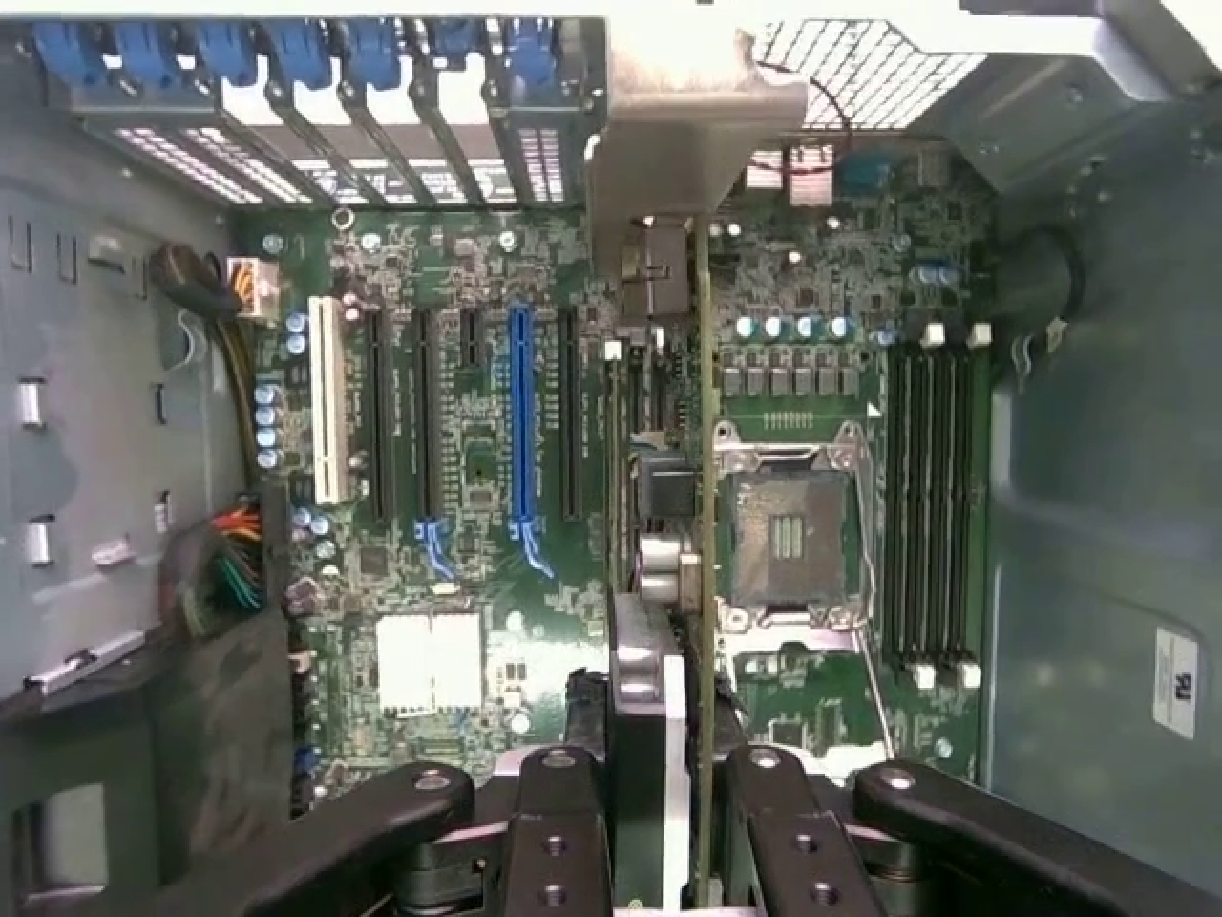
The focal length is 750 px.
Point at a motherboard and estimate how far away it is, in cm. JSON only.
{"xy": [455, 430], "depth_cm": 32.6}
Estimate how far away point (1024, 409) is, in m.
0.310
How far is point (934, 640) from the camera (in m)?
0.334
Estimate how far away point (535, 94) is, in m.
0.211
